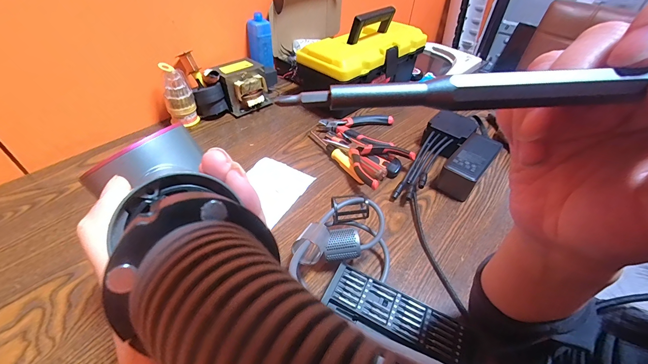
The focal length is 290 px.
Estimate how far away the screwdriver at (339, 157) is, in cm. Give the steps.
Edge pixels: (308, 133), (364, 184)
True size parallel to the image plane ≈ 13.6 cm
Size in the image = √((364 - 308)² + (184 - 133)²) = 76 px
Depth = focal length × true size / size in the image = 290 × 13.6 / 76 = 51.9 cm
